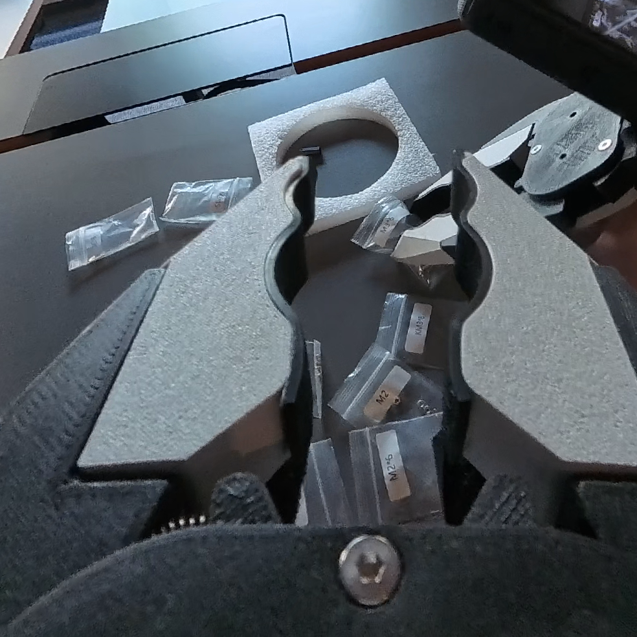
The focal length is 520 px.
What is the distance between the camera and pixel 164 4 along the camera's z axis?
1376mm

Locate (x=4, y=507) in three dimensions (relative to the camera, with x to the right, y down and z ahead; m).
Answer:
(-0.034, 0.020, 0.071)

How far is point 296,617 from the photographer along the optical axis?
0.055m

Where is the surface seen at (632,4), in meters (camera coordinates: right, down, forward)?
(0.117, -0.115, 0.159)

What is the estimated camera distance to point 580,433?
2.63 inches

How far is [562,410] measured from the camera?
6.9cm

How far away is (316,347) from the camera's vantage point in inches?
11.81

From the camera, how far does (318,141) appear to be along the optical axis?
388 mm

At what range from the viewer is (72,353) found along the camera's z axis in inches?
3.39

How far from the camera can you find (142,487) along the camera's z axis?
70 millimetres

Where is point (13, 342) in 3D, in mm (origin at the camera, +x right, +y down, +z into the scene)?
(-186, 7, 367)

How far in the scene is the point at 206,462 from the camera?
7.2 centimetres
